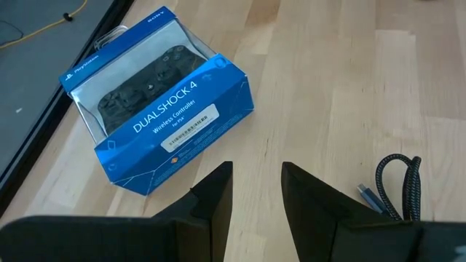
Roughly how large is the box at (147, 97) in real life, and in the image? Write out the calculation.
Physical size ≈ 16.9 cm
Edges: (94, 140), (209, 48)
Size in the image = sqrt((209 - 94)^2 + (140 - 48)^2) = 147 px
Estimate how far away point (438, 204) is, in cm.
22.2
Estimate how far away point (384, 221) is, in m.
0.057
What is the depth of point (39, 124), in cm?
33.7
